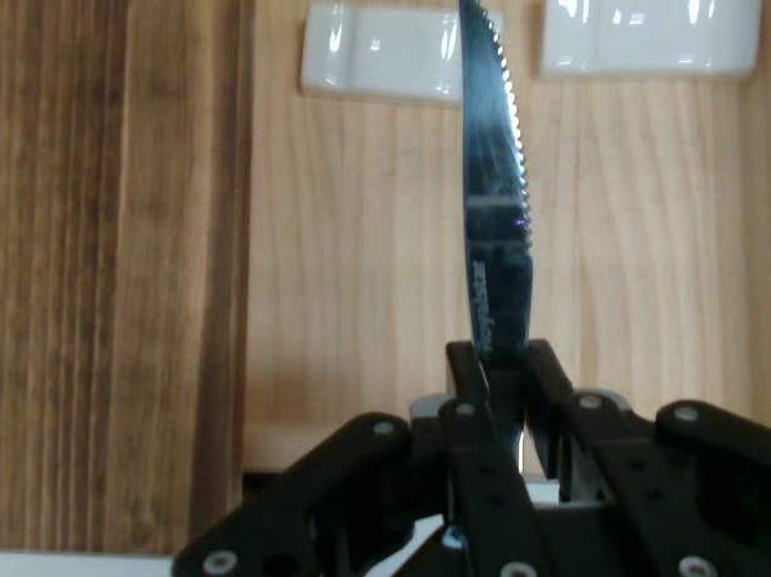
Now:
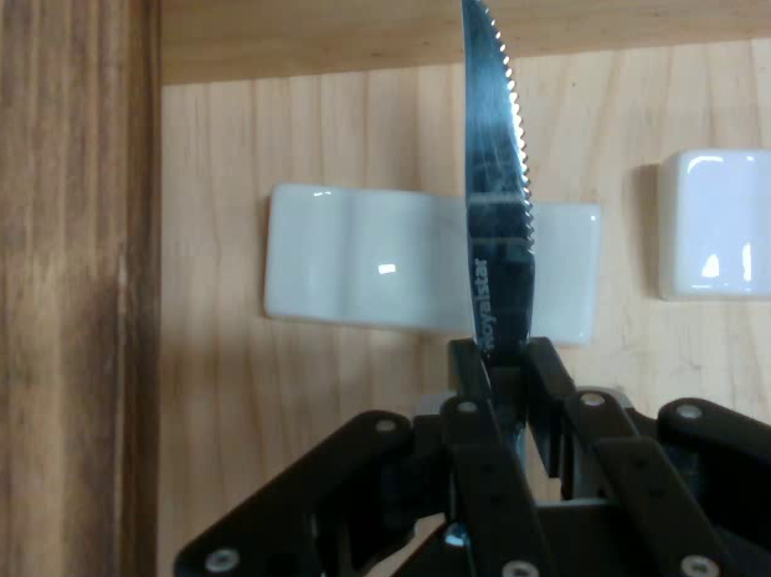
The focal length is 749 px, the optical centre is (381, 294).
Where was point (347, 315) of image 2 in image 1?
[350, 85]
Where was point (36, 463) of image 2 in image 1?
[199, 85]
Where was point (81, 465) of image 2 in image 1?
[220, 86]
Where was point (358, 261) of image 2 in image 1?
[358, 51]
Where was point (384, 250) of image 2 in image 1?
[374, 44]
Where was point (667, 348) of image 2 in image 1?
[541, 111]
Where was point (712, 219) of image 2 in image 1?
[567, 27]
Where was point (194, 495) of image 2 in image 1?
[254, 200]
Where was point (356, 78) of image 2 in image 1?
out of view
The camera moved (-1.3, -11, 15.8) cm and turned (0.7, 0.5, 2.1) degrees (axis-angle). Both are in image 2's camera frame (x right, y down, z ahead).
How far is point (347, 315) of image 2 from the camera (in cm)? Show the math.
In image 1: (350, 85)
Lens distortion: small
Corrected for the turn = (350, 85) rotated by (-0.7, -0.5, -2.1) degrees = (336, 96)
Parallax in y = 96 - 315 = -219 px
Pixels from centre = 96 - 294 = -198 px
Depth = (focal length * move down - pixels from centre * move ahead) / parallax = (749 * (-11) - (-198) * 15.8) / (-219) = (-8239 - (-3128.4)) / (-219) = -5110.6 / (-219) = 23.3 cm
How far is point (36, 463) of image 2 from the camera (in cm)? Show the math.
In image 1: (199, 85)
Lens distortion: small
Corrected for the turn = (199, 85) rotated by (-0.7, -0.5, -2.1) degrees = (185, 101)
Parallax in y = 101 - 463 = -362 px
Pixels from centre = 101 - 294 = -193 px
Depth = (focal length * move down - pixels from centre * move ahead) / parallax = (749 * (-11) - (-193) * 15.8) / (-362) = (-8239 - (-3049.4)) / (-362) = -5189.6 / (-362) = 14.3 cm
